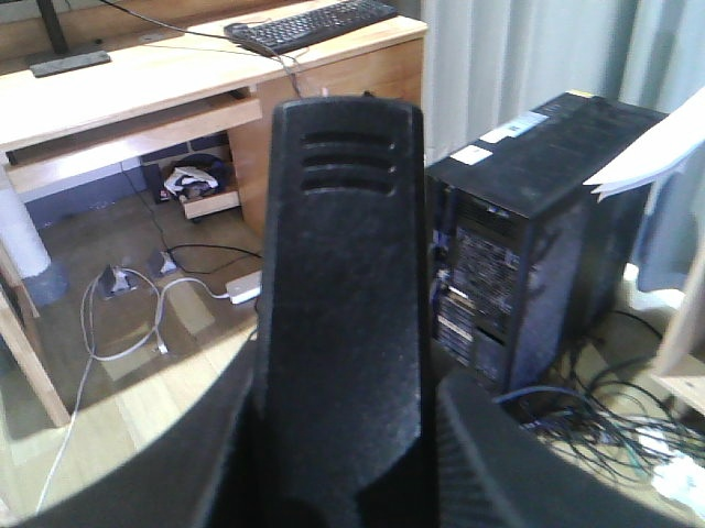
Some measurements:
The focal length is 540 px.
<question>What is the Euclidean distance between the spot at (343, 253) and pixel (383, 88)? Use a full sentence.</question>
<answer>The direct distance between the spot at (343, 253) and pixel (383, 88) works out to 1.26 metres.</answer>
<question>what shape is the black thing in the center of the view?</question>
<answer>long with rounded top corners</answer>
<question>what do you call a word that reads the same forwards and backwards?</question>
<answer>It's called a palindrome.</answer>
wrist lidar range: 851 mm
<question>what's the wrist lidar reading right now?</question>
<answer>The wrist lidar reads 851 mm.</answer>
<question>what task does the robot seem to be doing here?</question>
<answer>It seems to be holding or moving a long black object in front of the camera, though the exact task isn't clear.</answer>
<question>Give me the range from the camera to pixel (476, 282). Use a full sentence.</question>
<answer>The camera is separated from pixel (476, 282) by 1.07 metres.</answer>
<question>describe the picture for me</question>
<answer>A long black object fills the middle of the view, with a wooden desk holding a keyboard, a black computer tower and loose cables on the floor behind it.</answer>
<question>Compare pixel (348, 78) with pixel (662, 282): which one is closer to the camera? Use a full sentence.</question>
<answer>Looking at pixel (348, 78) and pixel (662, 282), what sits nearer the lens is pixel (348, 78).</answer>
